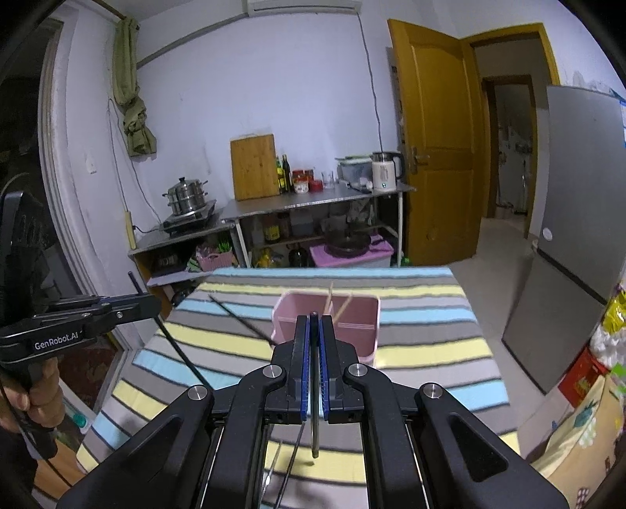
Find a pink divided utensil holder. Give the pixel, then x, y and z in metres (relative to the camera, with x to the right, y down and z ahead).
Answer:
(352, 317), at (0.063, 0.083, 0.358)

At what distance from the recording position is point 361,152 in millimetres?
1658

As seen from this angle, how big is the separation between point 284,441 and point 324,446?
0.195 ft

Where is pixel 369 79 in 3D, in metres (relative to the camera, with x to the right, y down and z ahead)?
(0.437, -1.388, 1.400)

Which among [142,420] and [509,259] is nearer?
[142,420]

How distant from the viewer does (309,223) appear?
5.573 feet

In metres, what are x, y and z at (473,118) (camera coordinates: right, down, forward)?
(1.253, -1.121, 1.296)

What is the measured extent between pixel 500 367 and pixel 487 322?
0.376 metres

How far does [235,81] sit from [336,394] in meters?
1.875

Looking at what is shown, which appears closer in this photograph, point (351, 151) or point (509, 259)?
point (351, 151)

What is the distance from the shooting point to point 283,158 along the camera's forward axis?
156.3cm

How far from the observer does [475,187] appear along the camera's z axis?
158.4 cm

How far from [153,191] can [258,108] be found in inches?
38.84

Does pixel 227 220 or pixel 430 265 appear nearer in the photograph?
pixel 227 220

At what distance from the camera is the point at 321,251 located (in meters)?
1.656

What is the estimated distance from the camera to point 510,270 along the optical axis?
1.632m

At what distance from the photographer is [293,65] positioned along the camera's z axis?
129.2 centimetres

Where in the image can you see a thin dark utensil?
[314,427]

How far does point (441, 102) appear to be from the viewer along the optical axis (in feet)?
4.017

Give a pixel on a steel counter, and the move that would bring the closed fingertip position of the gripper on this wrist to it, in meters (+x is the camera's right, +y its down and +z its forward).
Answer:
(313,200), offset (0.011, -0.399, 1.240)

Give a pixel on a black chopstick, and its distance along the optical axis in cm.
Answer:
(240,320), 52.7 cm
